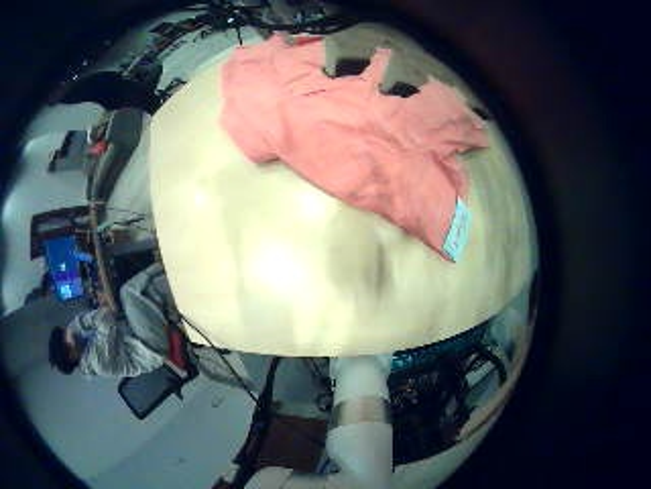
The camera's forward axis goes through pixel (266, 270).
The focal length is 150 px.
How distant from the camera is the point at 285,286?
24.3 cm

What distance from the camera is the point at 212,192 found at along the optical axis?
25.5cm

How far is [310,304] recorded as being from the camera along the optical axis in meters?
0.233

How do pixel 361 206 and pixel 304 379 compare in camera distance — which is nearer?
pixel 361 206

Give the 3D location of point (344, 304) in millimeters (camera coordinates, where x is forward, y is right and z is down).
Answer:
(212, 120, 51)

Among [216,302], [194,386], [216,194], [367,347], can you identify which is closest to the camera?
[367,347]

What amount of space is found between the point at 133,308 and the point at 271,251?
100.5 centimetres

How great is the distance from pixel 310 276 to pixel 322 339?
115mm

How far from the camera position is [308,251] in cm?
21.6

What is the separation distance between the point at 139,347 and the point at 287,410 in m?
1.041

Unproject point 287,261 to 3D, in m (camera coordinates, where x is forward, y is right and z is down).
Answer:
(0.232, 0.034, -0.015)

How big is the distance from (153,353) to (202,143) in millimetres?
1175

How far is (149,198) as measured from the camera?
4.772 ft

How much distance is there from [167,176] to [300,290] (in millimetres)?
400

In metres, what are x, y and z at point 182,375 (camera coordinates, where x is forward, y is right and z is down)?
(1.094, -0.756, 0.948)

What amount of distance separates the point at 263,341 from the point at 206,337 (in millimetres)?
168

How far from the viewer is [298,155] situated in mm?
168

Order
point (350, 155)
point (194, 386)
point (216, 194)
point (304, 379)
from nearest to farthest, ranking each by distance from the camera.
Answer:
point (350, 155) → point (216, 194) → point (304, 379) → point (194, 386)

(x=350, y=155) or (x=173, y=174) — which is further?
(x=173, y=174)

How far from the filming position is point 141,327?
30.35 inches

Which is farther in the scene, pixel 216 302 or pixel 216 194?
pixel 216 302

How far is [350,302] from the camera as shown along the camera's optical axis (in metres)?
0.208

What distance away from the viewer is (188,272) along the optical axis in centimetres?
33.0
